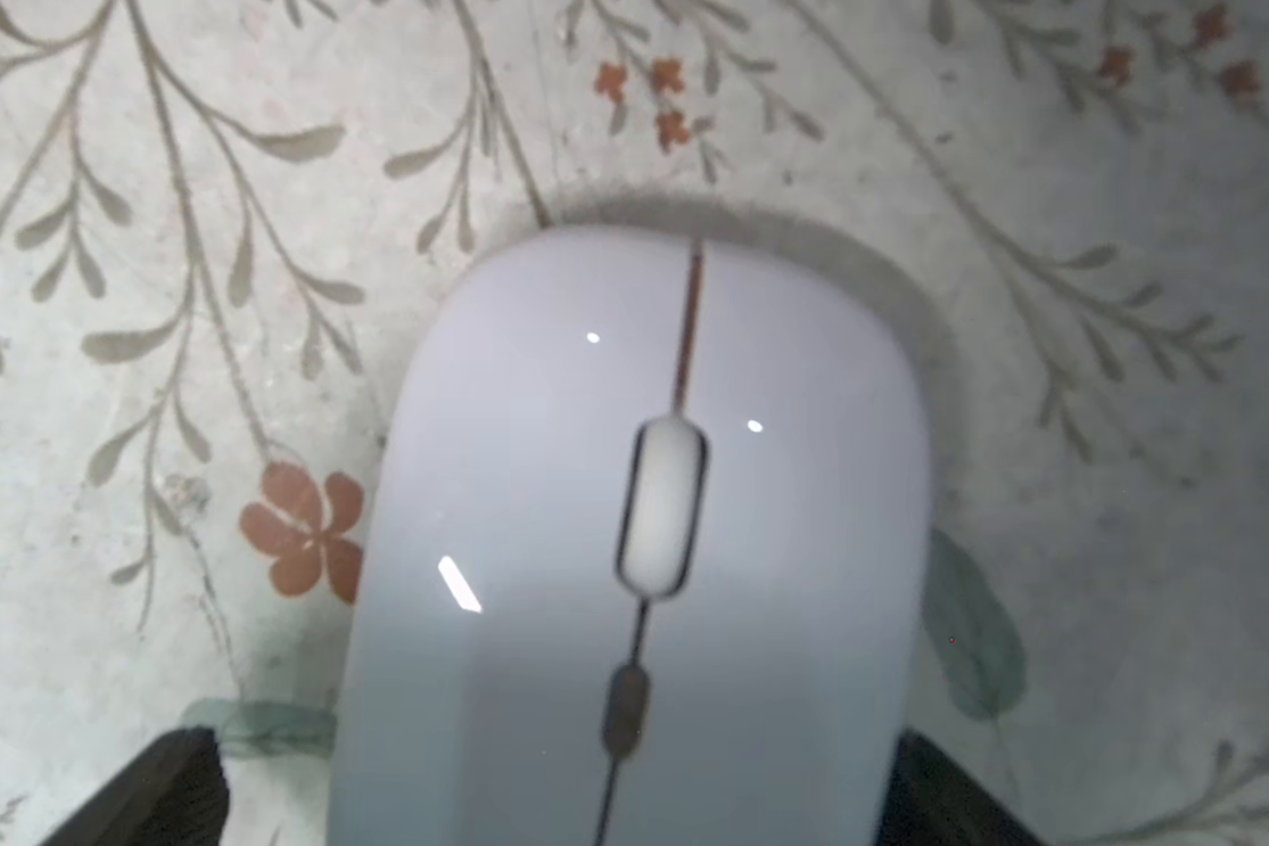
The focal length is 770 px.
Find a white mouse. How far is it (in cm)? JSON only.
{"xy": [632, 647], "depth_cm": 7.2}
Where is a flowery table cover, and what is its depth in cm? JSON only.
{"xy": [1125, 6], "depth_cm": 8.1}
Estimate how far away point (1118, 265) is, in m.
0.09
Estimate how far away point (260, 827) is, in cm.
10.6
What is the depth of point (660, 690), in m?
0.07
